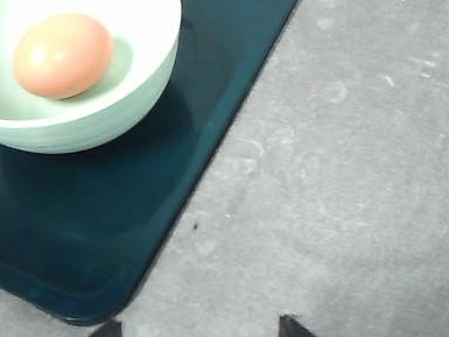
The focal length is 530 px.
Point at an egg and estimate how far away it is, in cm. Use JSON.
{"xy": [64, 53], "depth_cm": 28.1}
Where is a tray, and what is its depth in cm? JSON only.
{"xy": [64, 230], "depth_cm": 27.6}
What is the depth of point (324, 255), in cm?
26.2
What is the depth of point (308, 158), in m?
0.29
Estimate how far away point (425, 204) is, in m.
0.27
